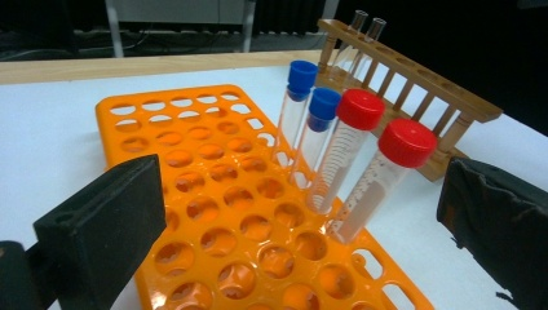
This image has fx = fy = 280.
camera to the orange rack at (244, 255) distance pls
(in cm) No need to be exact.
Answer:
14cm
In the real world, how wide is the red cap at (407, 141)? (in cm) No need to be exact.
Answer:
2cm
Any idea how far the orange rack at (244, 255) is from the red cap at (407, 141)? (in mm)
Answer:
94mm
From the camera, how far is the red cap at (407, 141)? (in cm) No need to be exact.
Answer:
11cm
